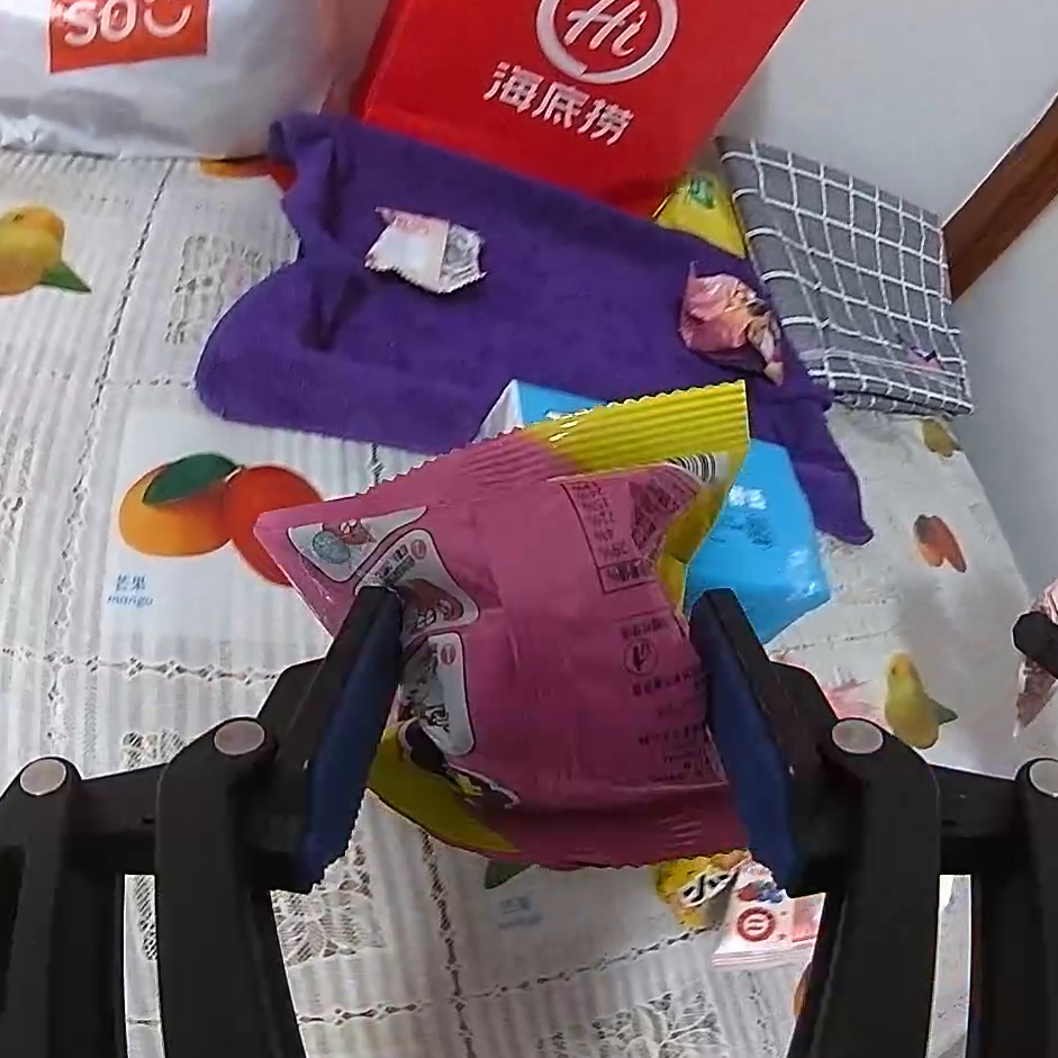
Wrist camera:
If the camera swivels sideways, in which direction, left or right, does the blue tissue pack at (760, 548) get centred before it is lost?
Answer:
Right.
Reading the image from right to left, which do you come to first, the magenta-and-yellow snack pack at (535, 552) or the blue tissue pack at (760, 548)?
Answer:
The blue tissue pack.
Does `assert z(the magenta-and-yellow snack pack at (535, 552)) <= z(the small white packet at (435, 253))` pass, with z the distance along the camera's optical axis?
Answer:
Yes.
